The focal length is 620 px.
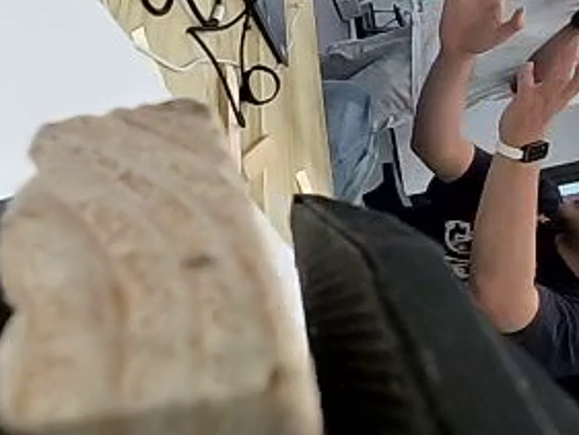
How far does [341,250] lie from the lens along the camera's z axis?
77 mm

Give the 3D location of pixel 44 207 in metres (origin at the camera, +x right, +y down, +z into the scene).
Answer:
(-0.028, -0.001, 0.069)

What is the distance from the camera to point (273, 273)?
0.215ft

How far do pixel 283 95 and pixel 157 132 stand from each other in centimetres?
77.1

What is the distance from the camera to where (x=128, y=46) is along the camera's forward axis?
1.446 feet

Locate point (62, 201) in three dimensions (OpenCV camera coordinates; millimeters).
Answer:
(-26, -2, 70)

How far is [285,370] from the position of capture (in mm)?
59

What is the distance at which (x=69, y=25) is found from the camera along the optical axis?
36.8 cm

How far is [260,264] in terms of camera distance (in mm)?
65

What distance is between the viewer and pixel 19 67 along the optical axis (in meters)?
0.315

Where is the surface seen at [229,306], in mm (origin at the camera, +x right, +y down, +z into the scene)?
(-6, 9, 61)

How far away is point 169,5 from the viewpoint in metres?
0.547

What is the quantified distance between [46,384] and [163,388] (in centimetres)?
1.1

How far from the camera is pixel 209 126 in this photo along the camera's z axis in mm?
85
